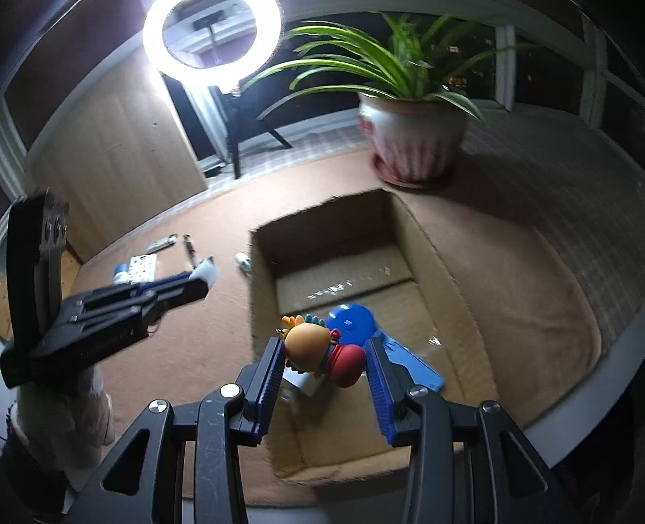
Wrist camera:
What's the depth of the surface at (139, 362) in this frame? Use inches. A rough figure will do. The surface at (139, 362) sits about 11 inches away.
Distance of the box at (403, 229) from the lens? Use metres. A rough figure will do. It's roughly 0.26 metres from the lens.
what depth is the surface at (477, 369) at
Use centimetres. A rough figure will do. Its depth is about 16 centimetres.
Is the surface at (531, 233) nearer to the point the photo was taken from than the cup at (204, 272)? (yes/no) No
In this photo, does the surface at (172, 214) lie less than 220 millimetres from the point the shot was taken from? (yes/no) No
